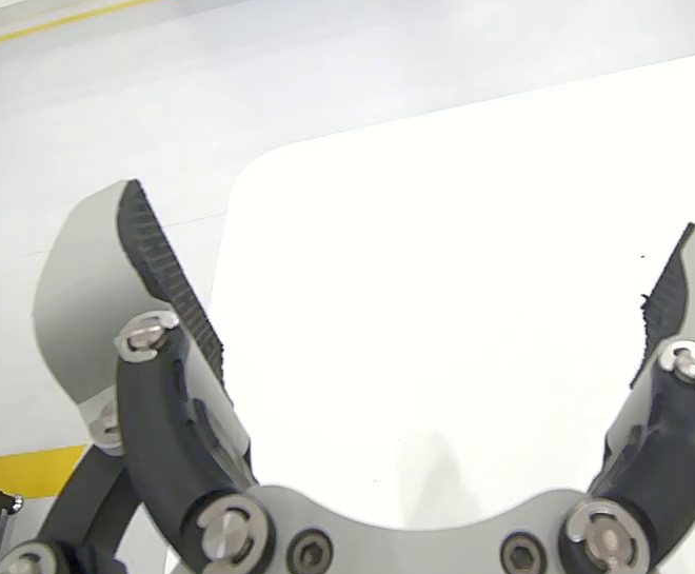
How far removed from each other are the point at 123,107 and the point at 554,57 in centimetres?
156.3

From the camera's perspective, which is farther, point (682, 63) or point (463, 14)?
point (463, 14)

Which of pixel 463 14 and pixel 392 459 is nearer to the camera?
pixel 392 459

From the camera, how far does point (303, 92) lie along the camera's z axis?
1.673 m

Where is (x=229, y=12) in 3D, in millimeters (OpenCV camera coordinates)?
(-543, -1223, 2168)

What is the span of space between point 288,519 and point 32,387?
1.462 m

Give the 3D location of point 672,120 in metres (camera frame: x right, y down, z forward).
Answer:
(0.247, -0.124, 0.341)

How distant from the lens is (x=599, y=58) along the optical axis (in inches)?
54.78

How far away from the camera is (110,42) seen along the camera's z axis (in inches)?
89.03

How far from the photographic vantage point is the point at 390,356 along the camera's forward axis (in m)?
0.304

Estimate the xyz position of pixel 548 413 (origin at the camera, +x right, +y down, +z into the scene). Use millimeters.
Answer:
(103, 66, 262)

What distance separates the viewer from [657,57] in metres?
1.328

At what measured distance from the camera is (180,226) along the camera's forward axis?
146.1cm

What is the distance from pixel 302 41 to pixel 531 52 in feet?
2.897

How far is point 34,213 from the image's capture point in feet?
5.500

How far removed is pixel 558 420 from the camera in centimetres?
25.9

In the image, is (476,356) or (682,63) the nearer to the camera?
(476,356)

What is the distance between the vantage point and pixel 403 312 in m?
0.318

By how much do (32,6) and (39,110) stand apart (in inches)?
40.41

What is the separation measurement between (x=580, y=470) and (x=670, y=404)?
0.189 m

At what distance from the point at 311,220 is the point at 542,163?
6.99 inches

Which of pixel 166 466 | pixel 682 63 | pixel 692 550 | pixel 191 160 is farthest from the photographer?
pixel 191 160

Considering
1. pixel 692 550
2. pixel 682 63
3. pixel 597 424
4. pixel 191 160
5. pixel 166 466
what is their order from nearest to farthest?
pixel 166 466
pixel 692 550
pixel 597 424
pixel 682 63
pixel 191 160
